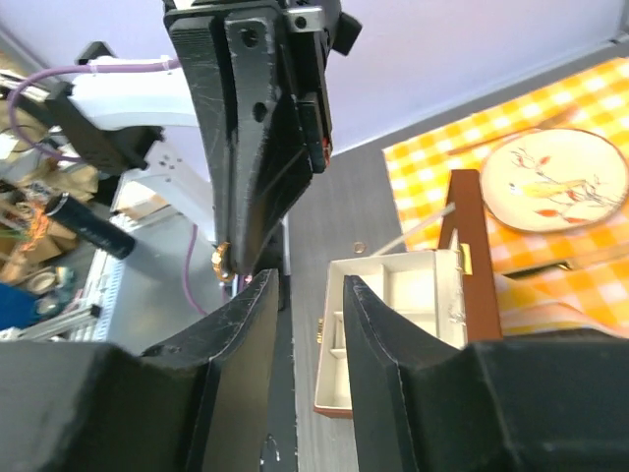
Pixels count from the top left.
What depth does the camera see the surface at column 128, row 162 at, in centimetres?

~45.7 centimetres

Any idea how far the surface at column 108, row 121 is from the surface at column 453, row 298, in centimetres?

~44.7 centimetres

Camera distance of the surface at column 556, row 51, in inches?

~29.2 inches

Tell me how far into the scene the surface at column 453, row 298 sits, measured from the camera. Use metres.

~0.485 metres

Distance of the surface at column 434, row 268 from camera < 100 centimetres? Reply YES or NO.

YES

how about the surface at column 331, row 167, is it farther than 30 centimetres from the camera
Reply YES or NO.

YES

